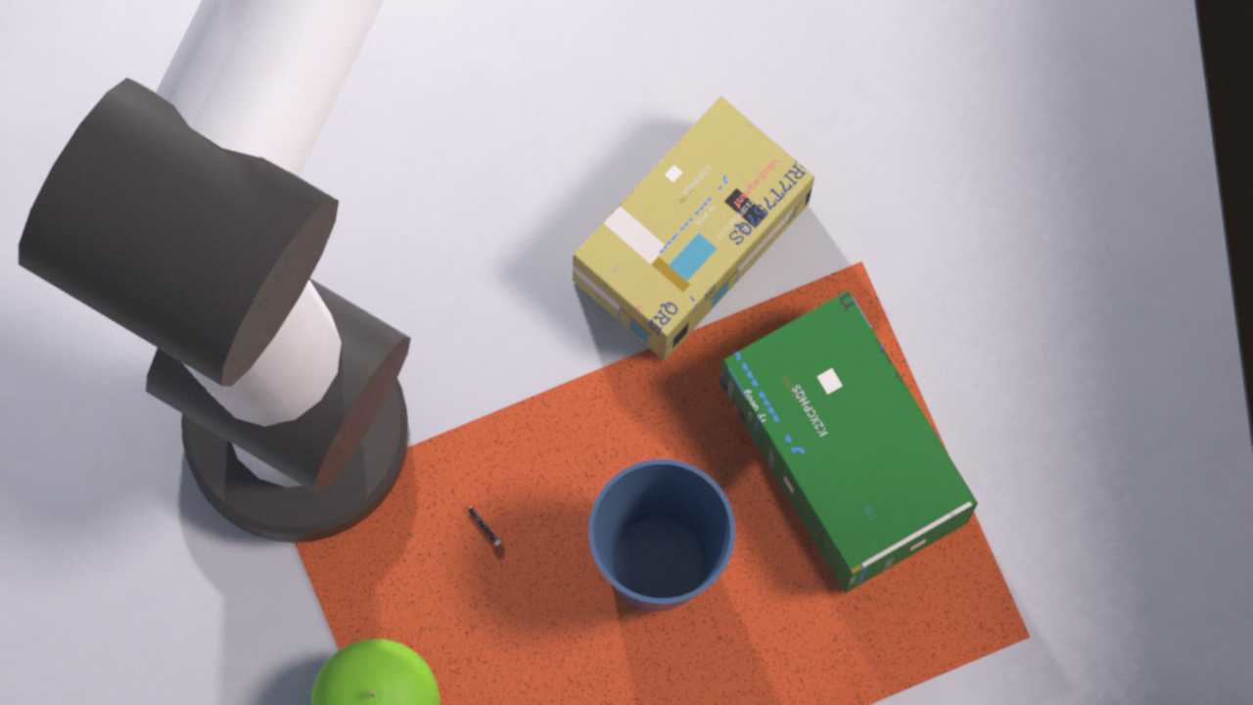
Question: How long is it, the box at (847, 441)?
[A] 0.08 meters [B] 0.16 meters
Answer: B

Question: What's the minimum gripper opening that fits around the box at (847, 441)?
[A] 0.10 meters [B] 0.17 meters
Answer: A

